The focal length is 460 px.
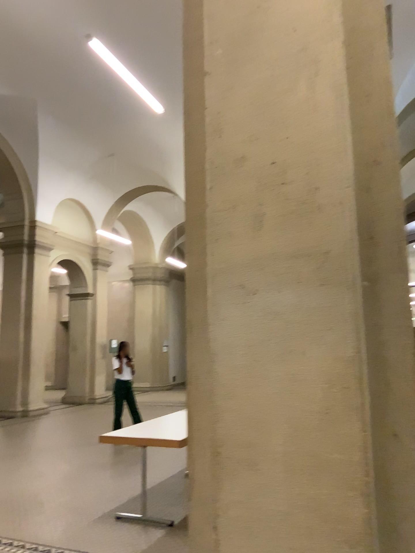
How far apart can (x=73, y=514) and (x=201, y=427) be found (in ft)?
9.95

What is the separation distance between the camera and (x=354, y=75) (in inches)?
74.0

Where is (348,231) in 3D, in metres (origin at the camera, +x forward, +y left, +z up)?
(1.64, -0.49, 0.16)

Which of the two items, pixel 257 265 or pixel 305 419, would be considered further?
pixel 257 265

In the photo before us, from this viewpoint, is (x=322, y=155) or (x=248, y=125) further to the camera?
(x=248, y=125)

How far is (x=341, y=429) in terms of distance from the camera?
1547 millimetres

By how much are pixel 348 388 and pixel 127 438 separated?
9.46 ft

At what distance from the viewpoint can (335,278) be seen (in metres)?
1.62

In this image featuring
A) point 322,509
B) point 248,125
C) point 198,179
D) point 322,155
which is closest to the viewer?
point 322,509

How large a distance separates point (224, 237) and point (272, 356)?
487mm

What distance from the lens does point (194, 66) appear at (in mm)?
2146

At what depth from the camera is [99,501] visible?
4406mm

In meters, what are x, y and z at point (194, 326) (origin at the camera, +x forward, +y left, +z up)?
(1.96, 0.06, -0.22)

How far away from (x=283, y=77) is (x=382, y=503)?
5.33 feet

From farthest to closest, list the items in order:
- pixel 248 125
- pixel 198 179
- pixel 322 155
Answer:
pixel 198 179 > pixel 248 125 > pixel 322 155

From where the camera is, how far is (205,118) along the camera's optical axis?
1.91m

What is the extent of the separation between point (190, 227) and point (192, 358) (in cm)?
58

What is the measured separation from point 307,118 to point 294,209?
35 cm

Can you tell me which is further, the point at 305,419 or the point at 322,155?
the point at 322,155

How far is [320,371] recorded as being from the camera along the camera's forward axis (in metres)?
1.60

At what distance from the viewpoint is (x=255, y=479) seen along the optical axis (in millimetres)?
1621

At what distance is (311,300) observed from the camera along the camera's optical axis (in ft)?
5.39

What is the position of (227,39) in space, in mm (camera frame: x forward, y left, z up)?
(1924, -77, 984)
